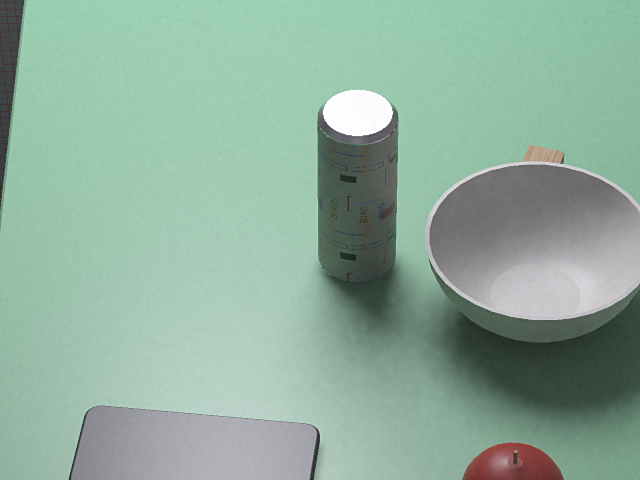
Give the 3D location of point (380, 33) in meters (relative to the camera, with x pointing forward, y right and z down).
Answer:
(2.044, 0.045, -0.155)

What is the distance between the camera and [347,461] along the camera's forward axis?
5.692 ft

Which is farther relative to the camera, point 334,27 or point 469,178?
point 334,27

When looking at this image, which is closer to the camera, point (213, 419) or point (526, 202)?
point (213, 419)

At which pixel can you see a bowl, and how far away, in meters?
(536,249), 1.865 meters

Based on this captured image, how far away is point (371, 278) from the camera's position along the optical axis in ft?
6.054

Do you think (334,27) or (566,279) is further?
(334,27)

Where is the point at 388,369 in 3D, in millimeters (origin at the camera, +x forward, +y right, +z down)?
(1793, 45, 85)

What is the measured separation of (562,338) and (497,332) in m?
0.042

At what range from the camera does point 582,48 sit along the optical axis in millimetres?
2030

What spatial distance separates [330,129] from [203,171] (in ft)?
0.632

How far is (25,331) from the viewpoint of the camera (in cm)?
182.0

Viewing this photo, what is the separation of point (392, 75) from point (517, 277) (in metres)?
0.231

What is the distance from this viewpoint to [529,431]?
1753 mm

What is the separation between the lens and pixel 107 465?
1723mm

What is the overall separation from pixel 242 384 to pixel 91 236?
0.581 feet

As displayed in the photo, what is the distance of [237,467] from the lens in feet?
5.646

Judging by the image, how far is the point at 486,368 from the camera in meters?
1.793
